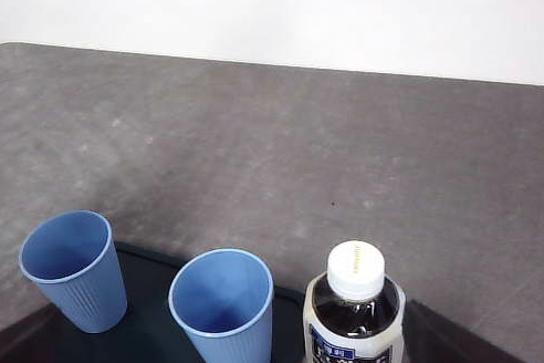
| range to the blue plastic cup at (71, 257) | 0.496 meters |
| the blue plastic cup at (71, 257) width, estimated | 0.076 meters |
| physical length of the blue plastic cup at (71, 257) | 0.118 meters |
